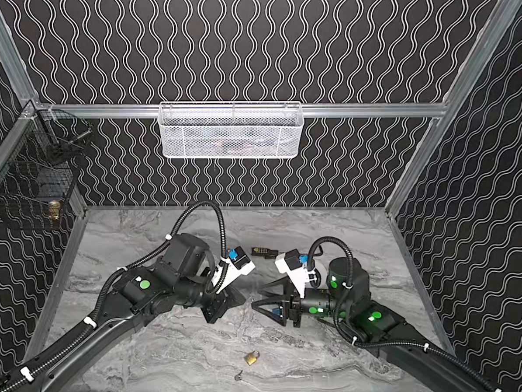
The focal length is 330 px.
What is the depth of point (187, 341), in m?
0.910
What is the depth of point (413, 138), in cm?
103.7
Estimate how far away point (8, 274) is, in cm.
85.0
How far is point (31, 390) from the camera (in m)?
0.403
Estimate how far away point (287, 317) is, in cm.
64.6
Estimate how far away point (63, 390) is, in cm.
43.8
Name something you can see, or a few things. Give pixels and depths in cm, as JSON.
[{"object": "brass padlock", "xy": [251, 358], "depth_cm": 86.4}, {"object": "black wire basket", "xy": [33, 180], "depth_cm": 95.1}, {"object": "white mesh basket", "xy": [219, 130], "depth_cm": 129.1}, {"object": "brass item in basket", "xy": [53, 205], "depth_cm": 82.4}]
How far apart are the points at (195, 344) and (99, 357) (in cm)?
46.2
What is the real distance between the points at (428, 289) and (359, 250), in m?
0.242
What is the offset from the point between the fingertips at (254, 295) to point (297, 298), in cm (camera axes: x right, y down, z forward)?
7.7, -0.6, -7.7
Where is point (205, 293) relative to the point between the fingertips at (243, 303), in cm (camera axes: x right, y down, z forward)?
-7.9, -3.5, -9.3
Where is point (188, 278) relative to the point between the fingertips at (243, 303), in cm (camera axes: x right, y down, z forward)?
-11.0, -6.4, -10.5
